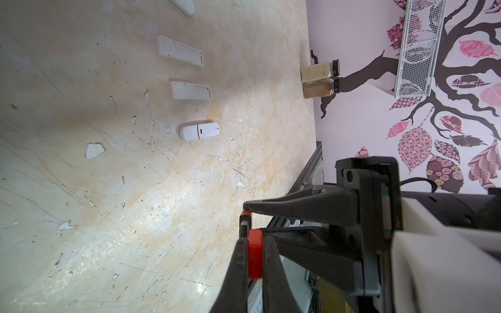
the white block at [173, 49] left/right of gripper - left
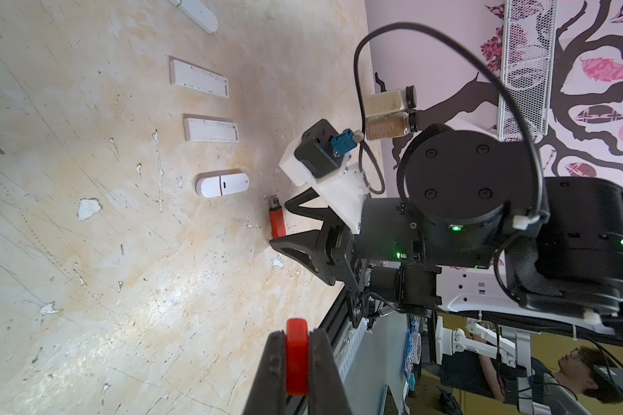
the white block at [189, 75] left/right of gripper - left
